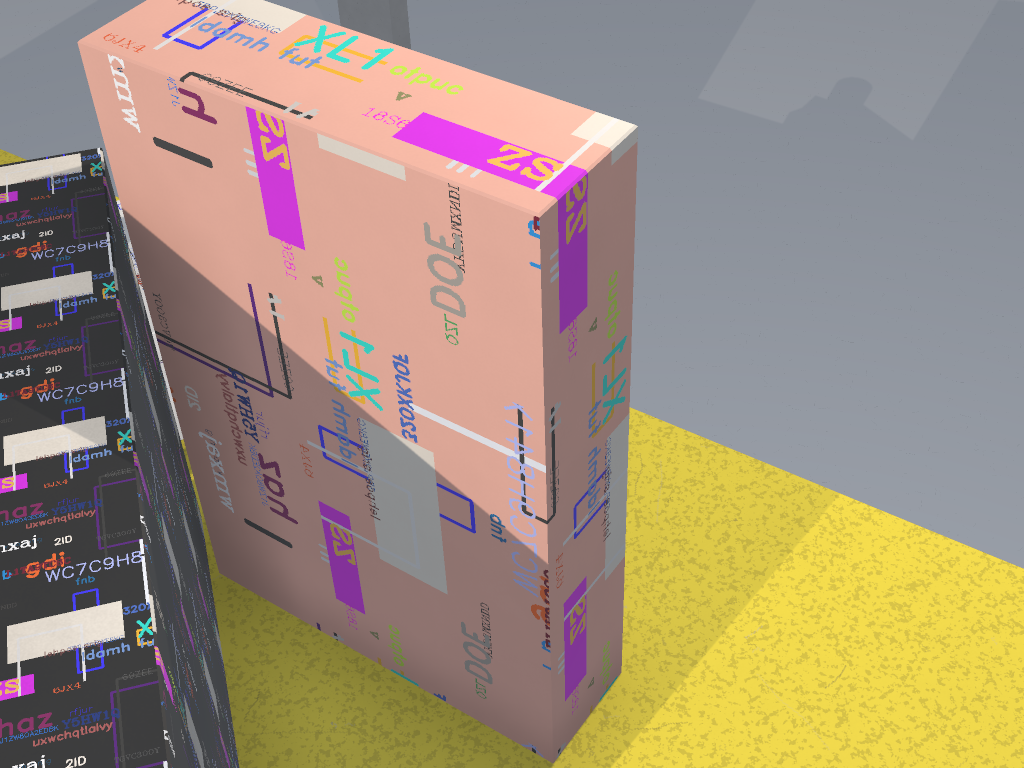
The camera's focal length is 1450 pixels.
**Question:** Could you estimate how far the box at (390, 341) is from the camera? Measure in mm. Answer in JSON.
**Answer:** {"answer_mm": 498}

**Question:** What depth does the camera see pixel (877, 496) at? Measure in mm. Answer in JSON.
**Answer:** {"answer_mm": 1804}

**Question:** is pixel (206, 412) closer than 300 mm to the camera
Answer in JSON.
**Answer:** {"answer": false}

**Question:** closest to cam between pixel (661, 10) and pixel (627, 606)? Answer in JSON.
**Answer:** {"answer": "pixel (627, 606)"}

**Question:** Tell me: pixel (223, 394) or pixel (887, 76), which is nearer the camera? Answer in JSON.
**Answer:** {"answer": "pixel (223, 394)"}

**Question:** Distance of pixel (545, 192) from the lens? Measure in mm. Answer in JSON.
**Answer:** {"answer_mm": 426}

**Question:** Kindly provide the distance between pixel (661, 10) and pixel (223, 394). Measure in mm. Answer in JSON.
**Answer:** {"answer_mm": 2263}

